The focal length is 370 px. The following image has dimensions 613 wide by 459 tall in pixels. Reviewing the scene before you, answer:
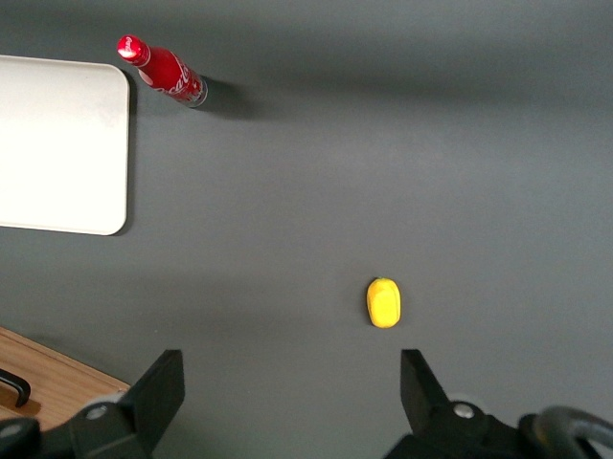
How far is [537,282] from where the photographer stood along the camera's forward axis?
0.60 meters

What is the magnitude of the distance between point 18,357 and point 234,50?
23.11 inches

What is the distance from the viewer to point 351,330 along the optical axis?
0.61 metres

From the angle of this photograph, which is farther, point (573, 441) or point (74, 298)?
point (74, 298)

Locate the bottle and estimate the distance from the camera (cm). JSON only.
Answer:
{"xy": [172, 75], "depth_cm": 45.6}

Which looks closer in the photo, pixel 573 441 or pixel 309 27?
pixel 573 441

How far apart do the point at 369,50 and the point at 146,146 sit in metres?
0.38

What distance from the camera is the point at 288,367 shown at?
2.041 ft

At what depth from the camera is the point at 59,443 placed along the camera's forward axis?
0.306ft

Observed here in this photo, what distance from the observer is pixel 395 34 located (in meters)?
0.56

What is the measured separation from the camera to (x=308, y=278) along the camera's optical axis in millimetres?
603

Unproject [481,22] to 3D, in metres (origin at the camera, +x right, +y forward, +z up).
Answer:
(0.257, 0.553, 0.315)

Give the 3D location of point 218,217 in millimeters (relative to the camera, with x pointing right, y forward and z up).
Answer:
(-148, 594, 20)

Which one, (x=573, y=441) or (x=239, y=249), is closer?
(x=573, y=441)

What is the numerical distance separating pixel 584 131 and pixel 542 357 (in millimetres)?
373

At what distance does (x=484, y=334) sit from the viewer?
2.001ft

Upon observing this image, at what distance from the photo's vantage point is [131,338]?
0.62 meters

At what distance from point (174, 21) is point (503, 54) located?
504 mm
